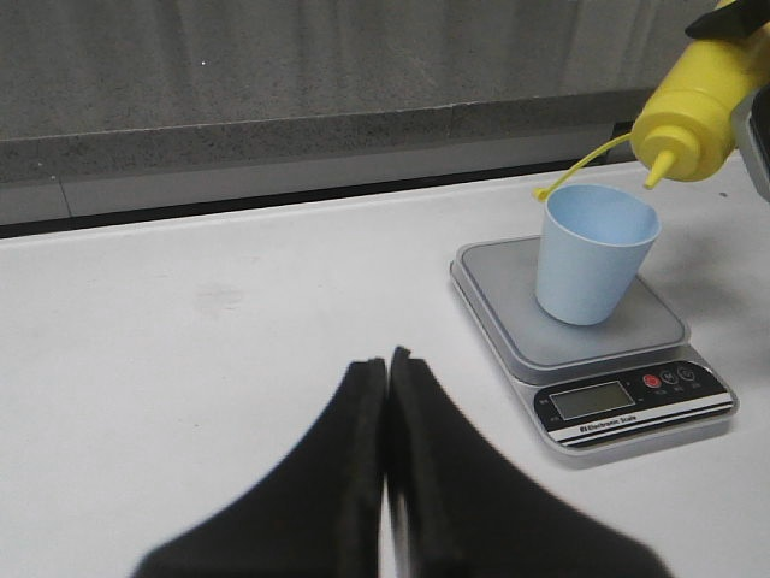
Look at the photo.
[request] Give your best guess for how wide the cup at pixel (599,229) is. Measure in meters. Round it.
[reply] 0.07 meters
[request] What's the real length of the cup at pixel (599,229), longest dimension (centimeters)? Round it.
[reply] 10 centimeters
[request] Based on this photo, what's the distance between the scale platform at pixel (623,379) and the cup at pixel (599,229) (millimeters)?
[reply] 110 millimeters
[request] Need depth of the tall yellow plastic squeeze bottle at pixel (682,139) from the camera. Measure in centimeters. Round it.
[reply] 37 centimeters
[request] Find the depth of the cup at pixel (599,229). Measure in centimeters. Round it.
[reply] 44 centimeters
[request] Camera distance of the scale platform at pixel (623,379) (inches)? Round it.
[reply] 16 inches
